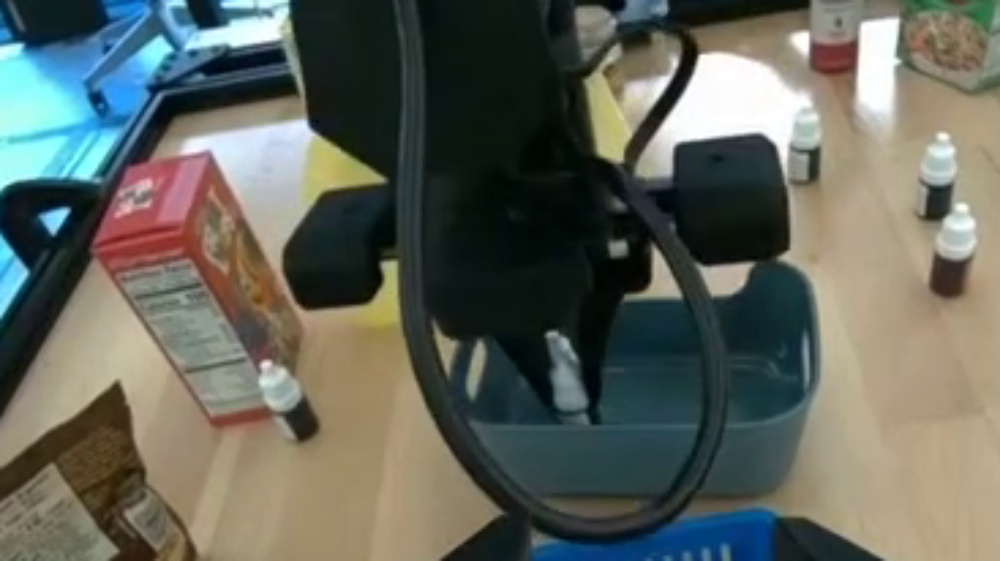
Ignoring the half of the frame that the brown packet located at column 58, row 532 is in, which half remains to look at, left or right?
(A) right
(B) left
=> (A) right
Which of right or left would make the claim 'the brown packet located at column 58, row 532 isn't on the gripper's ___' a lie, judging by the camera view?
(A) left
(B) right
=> (A) left
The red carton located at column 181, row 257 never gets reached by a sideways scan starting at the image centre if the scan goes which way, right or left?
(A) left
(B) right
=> (B) right
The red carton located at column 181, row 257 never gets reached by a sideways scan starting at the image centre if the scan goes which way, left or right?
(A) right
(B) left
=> (A) right
